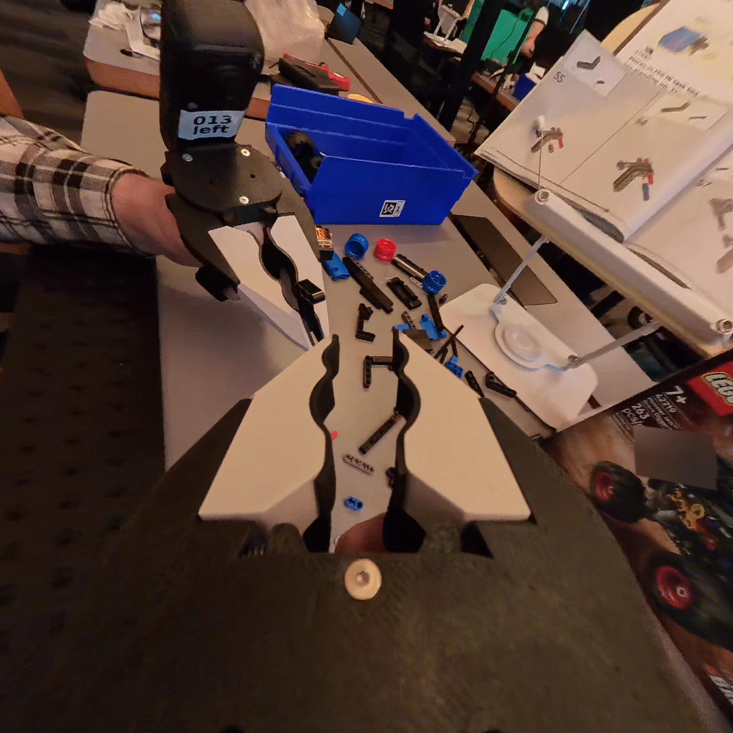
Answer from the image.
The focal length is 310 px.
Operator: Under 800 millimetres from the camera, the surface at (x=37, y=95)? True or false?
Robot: False.
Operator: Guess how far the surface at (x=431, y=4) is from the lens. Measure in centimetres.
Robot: Around 180.7 centimetres.
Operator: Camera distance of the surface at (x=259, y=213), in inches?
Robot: Around 8.8 inches.
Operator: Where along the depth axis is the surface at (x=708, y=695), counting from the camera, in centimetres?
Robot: Around 25.9 centimetres.
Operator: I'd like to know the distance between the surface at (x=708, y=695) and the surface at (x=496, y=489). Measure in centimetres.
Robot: Around 40.7 centimetres.
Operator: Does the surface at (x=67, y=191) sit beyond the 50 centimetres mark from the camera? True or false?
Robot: False.
